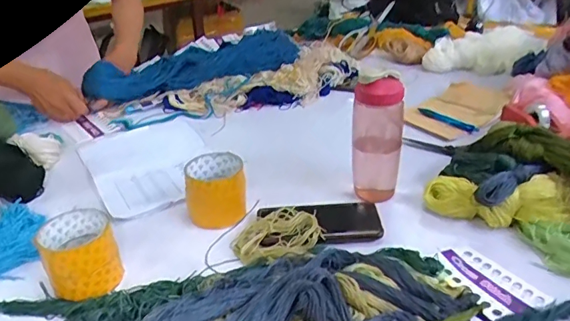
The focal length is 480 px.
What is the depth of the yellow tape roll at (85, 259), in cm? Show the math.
Opposite edges: (65, 212), (95, 297)
True size ≈ 10.8 cm
Apparent size = sqrt((95 - 65)^2 + (297 - 212)^2) = 90 px
Distance = focal length * true size / apparent size = 480 * 10.8 / 90 = 57.6 cm
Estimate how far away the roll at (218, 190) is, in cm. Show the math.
Opposite edges: (214, 152), (214, 229)
True size ≈ 11.2 cm
Apparent size = 229 - 152 = 77 px
Distance = focal length * true size / apparent size = 480 * 11.2 / 77 = 69.8 cm
